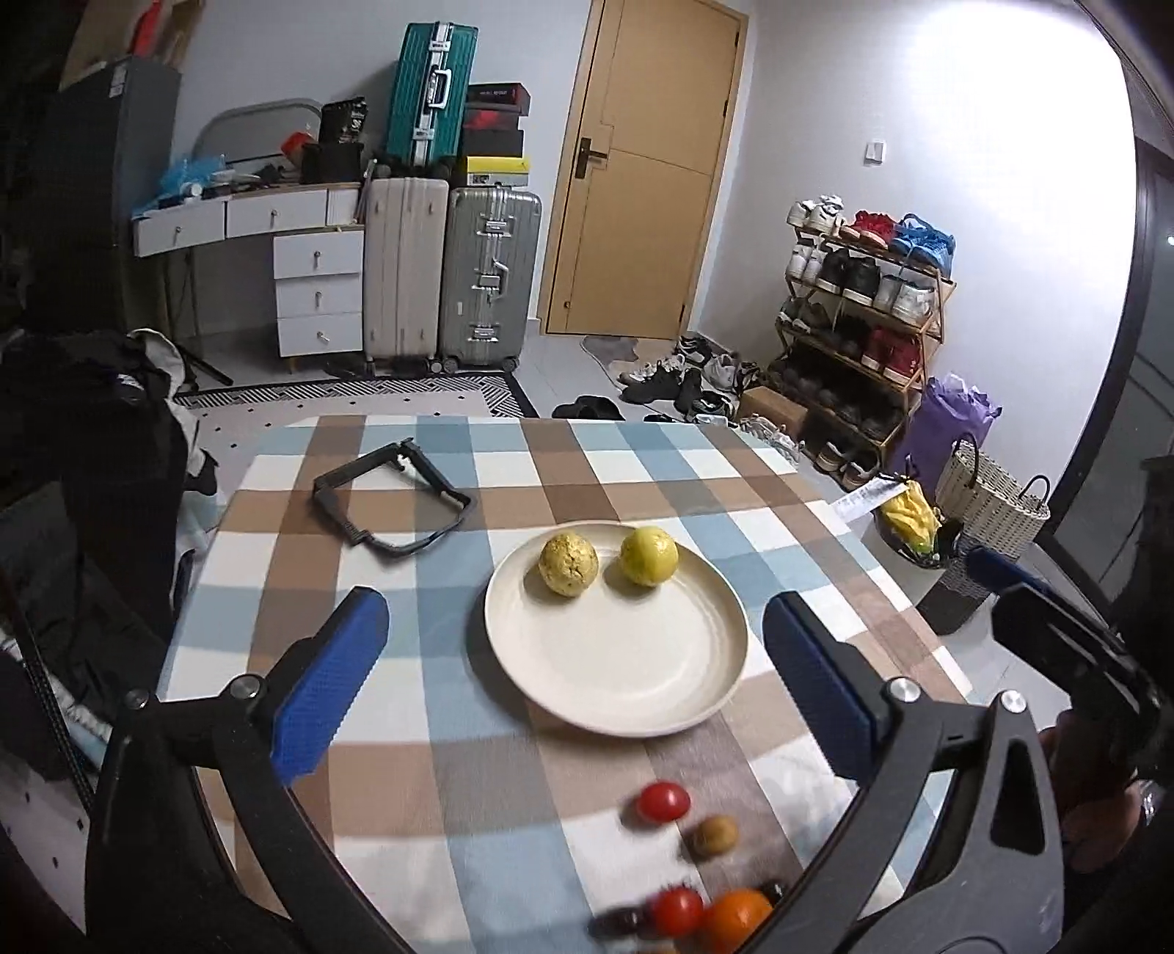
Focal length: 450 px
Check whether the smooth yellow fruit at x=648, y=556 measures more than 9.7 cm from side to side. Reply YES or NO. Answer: NO
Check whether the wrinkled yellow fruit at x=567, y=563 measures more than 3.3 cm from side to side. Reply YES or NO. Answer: YES
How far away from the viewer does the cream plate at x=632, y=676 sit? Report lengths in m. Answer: Around 0.297 m.
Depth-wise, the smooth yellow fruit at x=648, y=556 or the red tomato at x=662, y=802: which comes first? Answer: Pretty sure it's the red tomato.
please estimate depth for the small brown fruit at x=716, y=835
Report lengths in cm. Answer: 17.9 cm from the camera.
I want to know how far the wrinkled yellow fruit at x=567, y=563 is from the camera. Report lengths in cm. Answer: Approximately 32.7 cm.
